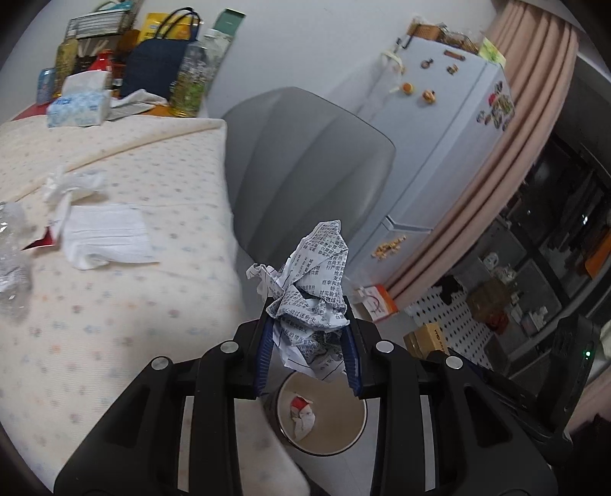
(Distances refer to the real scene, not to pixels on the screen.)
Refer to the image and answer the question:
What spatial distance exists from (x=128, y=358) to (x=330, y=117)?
608 mm

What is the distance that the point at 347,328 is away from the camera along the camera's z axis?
0.091 meters

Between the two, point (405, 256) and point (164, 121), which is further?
point (405, 256)

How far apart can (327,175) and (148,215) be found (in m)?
0.386

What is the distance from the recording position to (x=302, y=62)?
0.790m

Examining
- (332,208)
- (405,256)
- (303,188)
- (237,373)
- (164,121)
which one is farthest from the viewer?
(405,256)

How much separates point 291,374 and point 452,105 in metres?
1.039

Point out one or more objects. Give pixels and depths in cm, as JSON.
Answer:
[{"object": "bin", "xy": [325, 439], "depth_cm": 48.5}]

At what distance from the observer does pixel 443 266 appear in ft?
3.750

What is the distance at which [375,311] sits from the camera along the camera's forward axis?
1.219m

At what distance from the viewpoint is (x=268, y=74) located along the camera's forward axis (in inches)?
31.04

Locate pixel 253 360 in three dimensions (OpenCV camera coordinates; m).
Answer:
(-0.018, 0.040, 0.072)

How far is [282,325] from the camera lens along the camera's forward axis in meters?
0.104

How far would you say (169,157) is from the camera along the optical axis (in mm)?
307

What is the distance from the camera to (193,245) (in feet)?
0.717

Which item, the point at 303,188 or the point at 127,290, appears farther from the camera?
the point at 303,188

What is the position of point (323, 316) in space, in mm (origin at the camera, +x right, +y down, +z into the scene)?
(8, 30, 95)

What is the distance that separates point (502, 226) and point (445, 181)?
5.808ft
